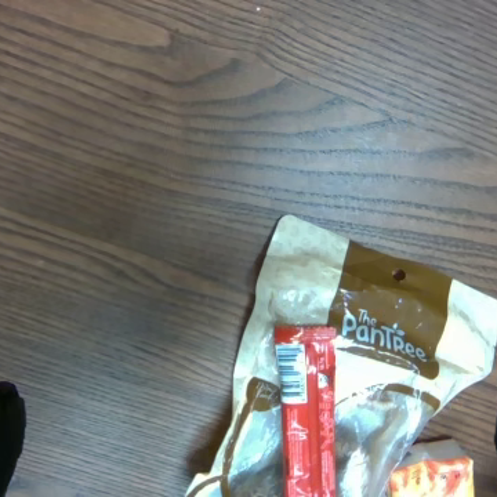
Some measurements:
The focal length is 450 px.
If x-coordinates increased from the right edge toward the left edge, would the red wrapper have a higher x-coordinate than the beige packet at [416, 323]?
Yes.
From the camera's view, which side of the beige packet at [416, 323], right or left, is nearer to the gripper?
Left.
